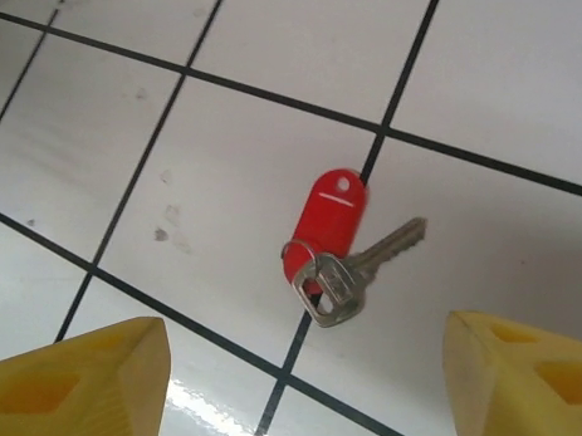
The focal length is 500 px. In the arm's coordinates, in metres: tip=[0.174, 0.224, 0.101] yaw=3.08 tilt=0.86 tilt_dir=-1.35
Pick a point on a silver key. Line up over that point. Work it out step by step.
Silver key: pixel (342, 279)
Spot straight below the gripper: (386, 340)
Error right in the image: about -0.013 m
Error up in the image: about 0.022 m
Image right, in the arm's axes = (cos(yaw), sin(yaw)) = (cos(3.08), sin(3.08)) = (-0.998, 0.062)
Image up, in the arm's axes = (-sin(yaw), cos(yaw)) = (-0.062, -0.998)
Move = error right * image right + error up * image up = -0.013 * (-0.998, 0.062) + 0.022 * (-0.062, -0.998) = (0.012, -0.023) m
New position = tip + move = (0.174, 0.224) + (0.012, -0.023) = (0.186, 0.201) m
Length of the move = sqrt(0.012^2 + (-0.023)^2) = 0.026 m
Lined up to begin with (within 0.02 m)? 0.026 >= 0.02, so no
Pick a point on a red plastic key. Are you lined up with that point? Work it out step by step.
Red plastic key: pixel (337, 200)
Spot straight below the gripper: (386, 340)
Error right in the image: about -0.014 m
Error up in the image: about 0.051 m
Image right, in the arm's axes = (cos(yaw), sin(yaw)) = (cos(3.08), sin(3.08)) = (-0.998, 0.062)
Image up, in the arm's axes = (-sin(yaw), cos(yaw)) = (-0.062, -0.998)
Move = error right * image right + error up * image up = -0.014 * (-0.998, 0.062) + 0.051 * (-0.062, -0.998) = (0.011, -0.052) m
New position = tip + move = (0.174, 0.224) + (0.011, -0.052) = (0.185, 0.172) m
Length of the move = sqrt(0.011^2 + (-0.052)^2) = 0.053 m
Lined up (within 0.02 m)? 0.053 >= 0.02, so no
